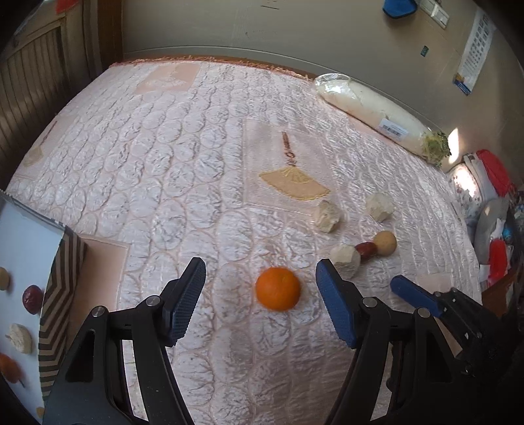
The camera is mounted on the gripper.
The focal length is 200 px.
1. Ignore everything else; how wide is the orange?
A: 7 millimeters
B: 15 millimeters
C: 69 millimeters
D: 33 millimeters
D
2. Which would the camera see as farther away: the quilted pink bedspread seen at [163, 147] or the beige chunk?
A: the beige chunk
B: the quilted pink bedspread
B
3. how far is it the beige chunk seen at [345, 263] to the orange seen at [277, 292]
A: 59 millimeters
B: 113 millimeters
A
